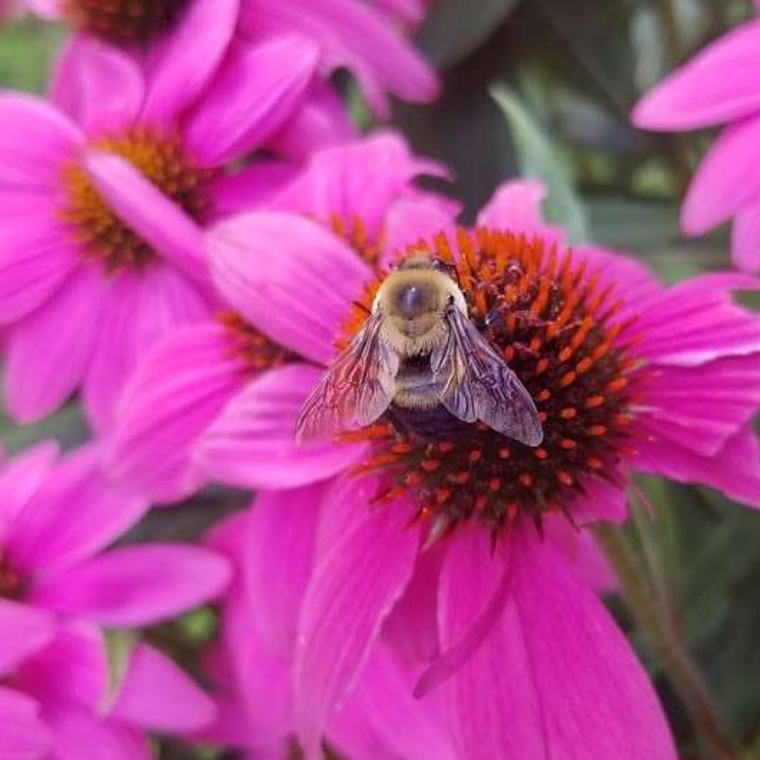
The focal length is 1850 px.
From the look of it, the magenta petal at column 493, row 693 is 20.9 cm from the camera.
The pink coneflower at column 106, row 211 sits 27.0 cm from the camera.
The real-world distance between the narrow pink petal at column 348, row 598 and point column 441, row 508 is approximately 1.5 cm.
The narrow pink petal at column 348, row 598 is at a depth of 21.0 cm.
